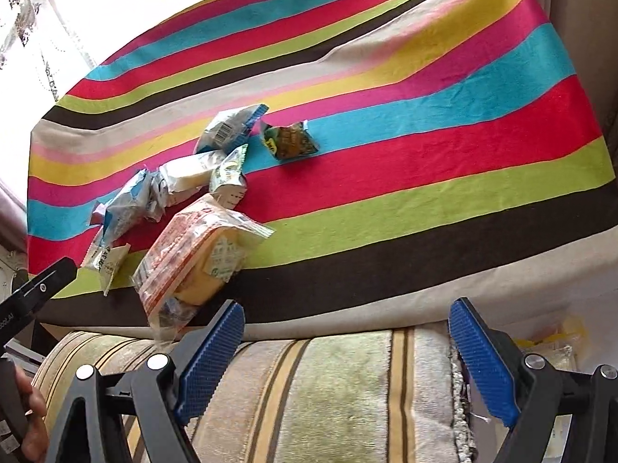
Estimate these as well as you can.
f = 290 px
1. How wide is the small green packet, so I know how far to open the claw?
Around 4.7 centimeters, I'd say.
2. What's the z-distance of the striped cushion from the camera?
That's 11.8 centimeters.
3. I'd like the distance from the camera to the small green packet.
Depth: 26.4 centimeters.
